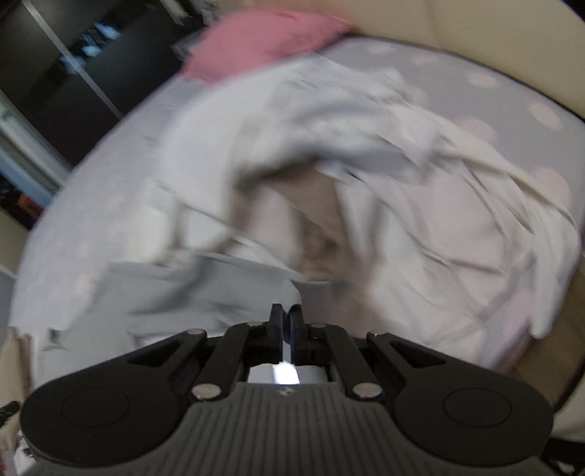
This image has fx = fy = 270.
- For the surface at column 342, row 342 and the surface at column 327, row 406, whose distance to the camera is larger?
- the surface at column 342, row 342
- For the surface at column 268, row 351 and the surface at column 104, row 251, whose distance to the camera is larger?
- the surface at column 104, row 251
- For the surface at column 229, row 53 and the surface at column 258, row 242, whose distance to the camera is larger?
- the surface at column 229, row 53
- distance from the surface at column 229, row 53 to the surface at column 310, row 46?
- 27.7 centimetres
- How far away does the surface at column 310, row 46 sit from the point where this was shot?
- 63.1 centimetres
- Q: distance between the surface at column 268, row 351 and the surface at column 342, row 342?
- 2.5 centimetres
